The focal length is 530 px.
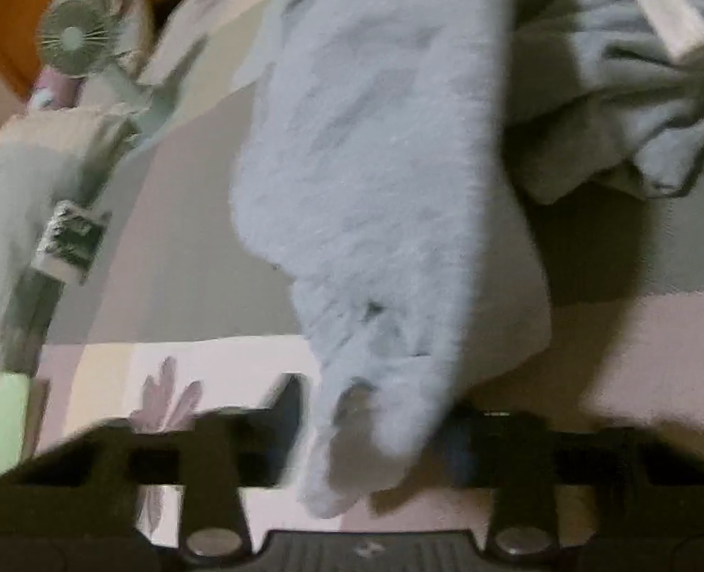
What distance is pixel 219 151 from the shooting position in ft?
1.351

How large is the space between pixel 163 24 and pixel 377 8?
3.301 ft

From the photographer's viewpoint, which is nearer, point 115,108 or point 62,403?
point 62,403

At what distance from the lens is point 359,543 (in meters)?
0.062

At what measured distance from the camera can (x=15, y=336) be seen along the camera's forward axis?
0.559 metres

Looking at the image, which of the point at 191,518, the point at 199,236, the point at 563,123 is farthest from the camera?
the point at 199,236

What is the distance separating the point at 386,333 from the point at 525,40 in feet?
0.314

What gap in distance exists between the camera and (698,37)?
0.335 feet

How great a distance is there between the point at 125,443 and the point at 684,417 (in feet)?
0.453

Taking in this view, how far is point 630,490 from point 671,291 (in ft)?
0.319

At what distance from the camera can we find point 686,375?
127 mm

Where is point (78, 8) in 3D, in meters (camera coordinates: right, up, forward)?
(-0.323, 0.318, 0.492)

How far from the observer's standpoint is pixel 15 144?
623mm

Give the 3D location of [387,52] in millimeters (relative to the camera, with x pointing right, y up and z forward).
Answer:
(10, 70, 148)

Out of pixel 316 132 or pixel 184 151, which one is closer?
pixel 316 132

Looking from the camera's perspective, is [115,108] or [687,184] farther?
[115,108]

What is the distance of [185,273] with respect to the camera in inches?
14.23

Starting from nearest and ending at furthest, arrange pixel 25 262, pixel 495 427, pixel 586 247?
pixel 495 427, pixel 586 247, pixel 25 262

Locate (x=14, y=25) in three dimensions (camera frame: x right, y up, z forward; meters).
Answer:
(-0.951, 0.710, 1.111)

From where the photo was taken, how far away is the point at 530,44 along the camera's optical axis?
0.445 feet

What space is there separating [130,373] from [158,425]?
7.2cm

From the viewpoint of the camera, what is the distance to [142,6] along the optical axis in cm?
87.5

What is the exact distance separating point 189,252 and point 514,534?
13.55 inches
